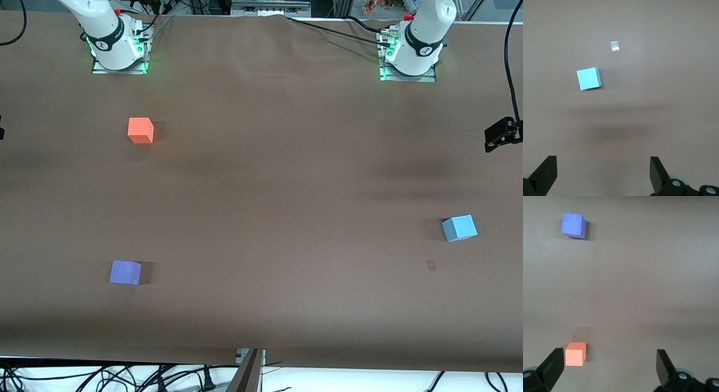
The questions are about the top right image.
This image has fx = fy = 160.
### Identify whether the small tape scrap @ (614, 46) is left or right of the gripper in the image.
Hmm, right.

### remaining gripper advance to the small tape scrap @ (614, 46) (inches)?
Looks like 14.5 in.

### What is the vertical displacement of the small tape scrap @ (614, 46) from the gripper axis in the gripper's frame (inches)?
A correction of 8.0 in up.

